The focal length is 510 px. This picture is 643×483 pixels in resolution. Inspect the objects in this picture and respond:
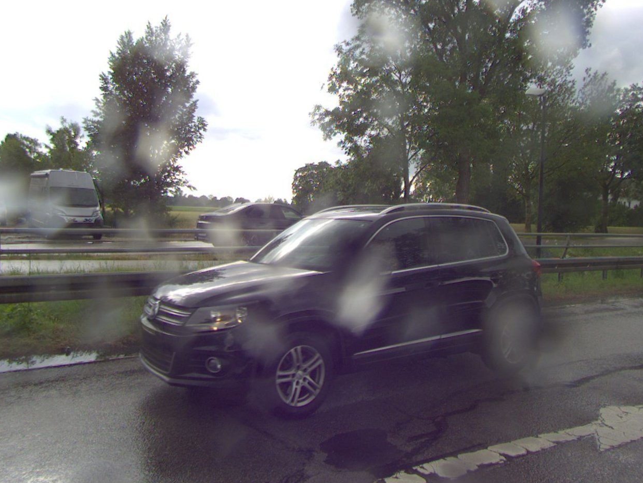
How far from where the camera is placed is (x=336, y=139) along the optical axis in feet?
108

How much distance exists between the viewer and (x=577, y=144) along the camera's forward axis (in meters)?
41.8

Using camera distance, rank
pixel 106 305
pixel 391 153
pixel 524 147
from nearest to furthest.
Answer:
pixel 106 305 < pixel 391 153 < pixel 524 147

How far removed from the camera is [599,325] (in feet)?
25.5

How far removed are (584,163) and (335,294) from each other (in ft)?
149

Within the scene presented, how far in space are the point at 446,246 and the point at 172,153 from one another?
2962cm

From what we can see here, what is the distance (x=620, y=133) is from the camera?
46.5m

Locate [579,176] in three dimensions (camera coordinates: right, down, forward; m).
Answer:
(21.94, -5.38, 45.75)

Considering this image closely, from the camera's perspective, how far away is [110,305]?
24.4 feet

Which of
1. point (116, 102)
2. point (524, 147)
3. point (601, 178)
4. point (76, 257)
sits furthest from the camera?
point (601, 178)

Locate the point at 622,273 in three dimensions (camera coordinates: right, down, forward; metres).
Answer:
(8.05, 0.79, 14.56)

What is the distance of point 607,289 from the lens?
12.2 metres

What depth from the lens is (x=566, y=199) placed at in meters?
45.6

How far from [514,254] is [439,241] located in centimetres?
77

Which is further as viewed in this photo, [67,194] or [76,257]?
[67,194]

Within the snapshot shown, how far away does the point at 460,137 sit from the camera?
3144 cm

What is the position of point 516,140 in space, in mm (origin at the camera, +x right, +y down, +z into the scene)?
(15447, -7737, 42052)

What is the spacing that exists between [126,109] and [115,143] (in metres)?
2.09

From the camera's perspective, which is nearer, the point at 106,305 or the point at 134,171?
the point at 106,305

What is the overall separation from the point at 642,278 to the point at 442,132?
745 inches

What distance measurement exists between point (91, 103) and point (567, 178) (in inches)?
1535

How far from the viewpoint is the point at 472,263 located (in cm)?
510

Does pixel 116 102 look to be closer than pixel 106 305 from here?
No
